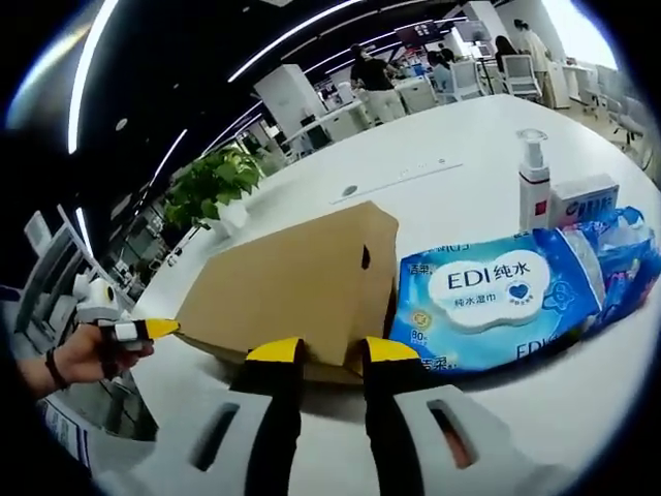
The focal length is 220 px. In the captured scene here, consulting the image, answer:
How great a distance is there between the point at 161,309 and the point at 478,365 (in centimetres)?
90.7

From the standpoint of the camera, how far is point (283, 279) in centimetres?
17.3

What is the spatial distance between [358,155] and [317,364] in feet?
2.083

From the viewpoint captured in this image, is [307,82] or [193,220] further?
[307,82]

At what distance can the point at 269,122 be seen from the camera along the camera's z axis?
5.129 metres

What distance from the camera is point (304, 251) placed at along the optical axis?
0.606 ft

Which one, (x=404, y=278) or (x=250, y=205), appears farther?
(x=250, y=205)

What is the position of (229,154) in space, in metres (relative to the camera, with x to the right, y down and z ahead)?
(-0.331, -0.293, 0.612)

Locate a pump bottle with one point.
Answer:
(533, 186)

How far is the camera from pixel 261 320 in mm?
152

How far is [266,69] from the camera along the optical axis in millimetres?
3968

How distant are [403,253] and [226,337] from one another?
0.710 ft

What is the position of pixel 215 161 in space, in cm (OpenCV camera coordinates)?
(-36.5, -26.0, 58.1)

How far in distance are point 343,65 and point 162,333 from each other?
7.002m

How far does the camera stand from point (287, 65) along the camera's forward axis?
390.0cm

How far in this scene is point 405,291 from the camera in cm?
16.9

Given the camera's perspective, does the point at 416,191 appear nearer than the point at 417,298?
No

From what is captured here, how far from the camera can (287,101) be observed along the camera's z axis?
4446 millimetres
